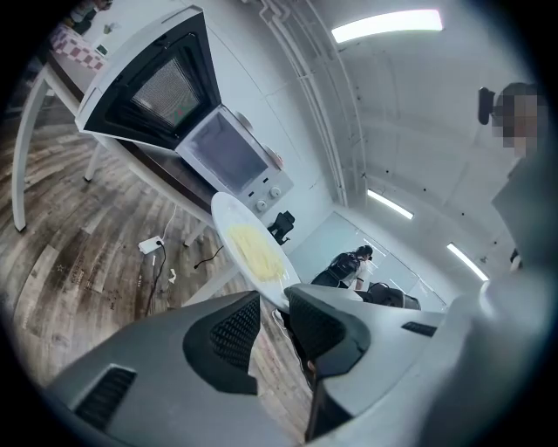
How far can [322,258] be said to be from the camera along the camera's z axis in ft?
12.149

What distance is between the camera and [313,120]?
94.14 inches

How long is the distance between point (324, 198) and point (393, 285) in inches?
128.73

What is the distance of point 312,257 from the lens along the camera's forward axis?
3824 mm

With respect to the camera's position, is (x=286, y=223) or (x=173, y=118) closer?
(x=173, y=118)

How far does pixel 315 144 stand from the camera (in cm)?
277.1

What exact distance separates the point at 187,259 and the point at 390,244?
454.0cm

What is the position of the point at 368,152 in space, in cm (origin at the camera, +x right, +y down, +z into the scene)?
(229.4, -179.5, 273.7)

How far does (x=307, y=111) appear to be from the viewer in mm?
2221

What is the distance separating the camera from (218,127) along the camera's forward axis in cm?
38.8

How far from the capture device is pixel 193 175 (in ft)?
1.330

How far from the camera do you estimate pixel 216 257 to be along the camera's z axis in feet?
4.698

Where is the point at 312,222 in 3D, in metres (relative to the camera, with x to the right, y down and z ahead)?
(1.153, -0.017, 4.347)

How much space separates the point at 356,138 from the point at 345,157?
0.560 m

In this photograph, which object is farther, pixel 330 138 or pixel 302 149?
pixel 302 149

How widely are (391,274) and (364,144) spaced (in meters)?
3.521

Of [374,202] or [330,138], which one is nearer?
[330,138]

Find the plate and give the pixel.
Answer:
(248, 248)
